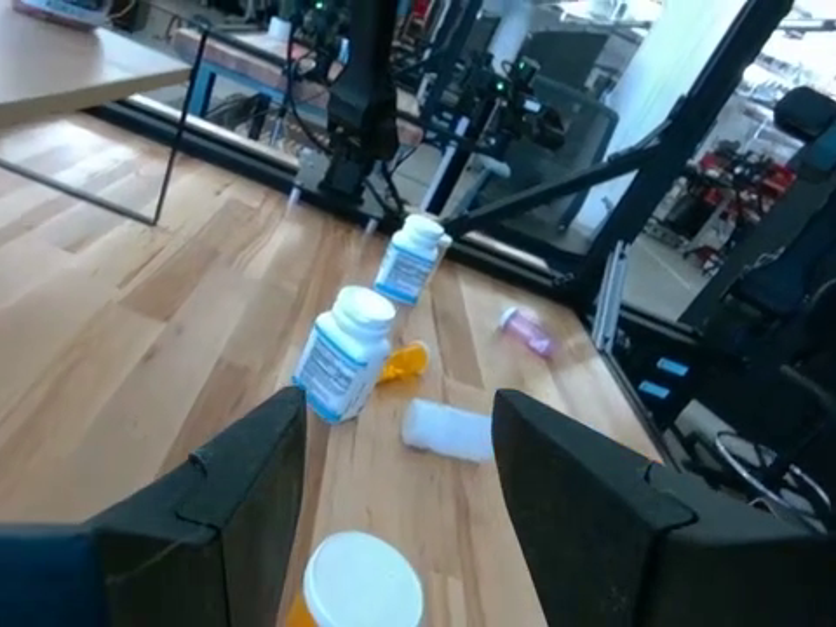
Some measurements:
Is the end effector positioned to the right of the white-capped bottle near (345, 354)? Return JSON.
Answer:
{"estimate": true}
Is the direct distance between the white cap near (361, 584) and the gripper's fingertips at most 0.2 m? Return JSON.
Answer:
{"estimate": true}
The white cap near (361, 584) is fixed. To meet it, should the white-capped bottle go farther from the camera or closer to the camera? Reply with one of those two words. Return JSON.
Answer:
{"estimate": "closer"}
